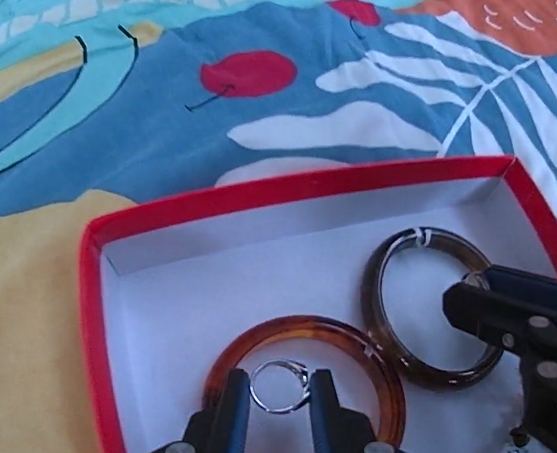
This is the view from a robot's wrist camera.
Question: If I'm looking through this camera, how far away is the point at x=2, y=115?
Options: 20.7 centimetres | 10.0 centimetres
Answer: 20.7 centimetres

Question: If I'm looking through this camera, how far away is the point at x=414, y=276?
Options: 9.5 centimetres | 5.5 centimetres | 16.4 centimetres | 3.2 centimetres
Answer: 16.4 centimetres

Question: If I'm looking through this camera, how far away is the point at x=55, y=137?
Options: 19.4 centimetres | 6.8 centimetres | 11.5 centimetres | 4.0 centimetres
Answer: 19.4 centimetres

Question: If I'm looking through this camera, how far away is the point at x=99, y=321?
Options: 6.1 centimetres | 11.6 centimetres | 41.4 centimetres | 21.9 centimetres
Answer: 11.6 centimetres

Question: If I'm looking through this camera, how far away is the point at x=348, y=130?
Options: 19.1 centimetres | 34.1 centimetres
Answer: 19.1 centimetres

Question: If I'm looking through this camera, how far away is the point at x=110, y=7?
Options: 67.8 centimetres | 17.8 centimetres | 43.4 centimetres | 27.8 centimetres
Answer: 27.8 centimetres

